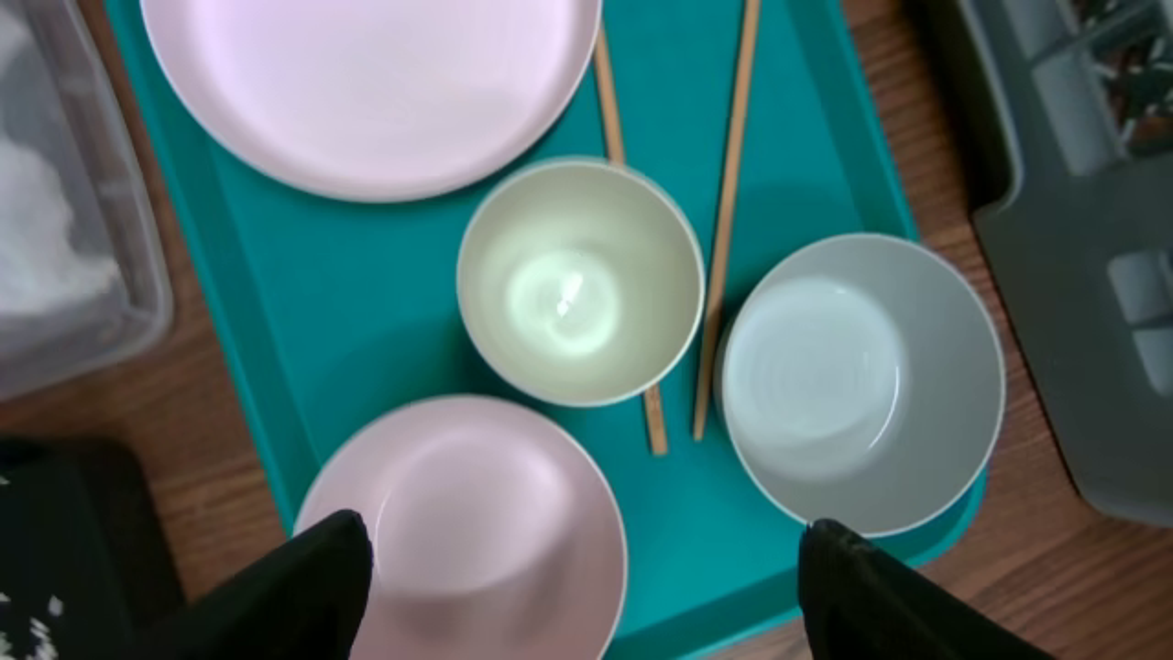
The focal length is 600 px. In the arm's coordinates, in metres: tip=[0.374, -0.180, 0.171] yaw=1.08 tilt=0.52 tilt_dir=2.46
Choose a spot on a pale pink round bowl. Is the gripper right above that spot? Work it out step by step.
Pale pink round bowl: at (473, 486)
Spot straight below the gripper: (547, 434)
Error right in the picture ≈ -0.030 m
Error up in the picture ≈ -0.026 m
Picture right, in the arm's axes = (cos(yaw), sin(yaw)) = (cos(1.08), sin(1.08)) = (0.471, 0.882)
Picture up, in the arm's axes = (-sin(yaw), cos(yaw)) = (-0.882, 0.471)
Move = error right × picture right + error up × picture up = -0.030 × (0.471, 0.882) + (-0.026) × (-0.882, 0.471) = (0.009, -0.039) m
Goal = tip + move = (0.374, -0.180) + (0.009, -0.039) = (0.383, -0.219) m
Distance to move = √(0.009² + (-0.039)²) = 0.040 m
Lined up (within 0.02 m)? 0.040 ≥ 0.02, so no
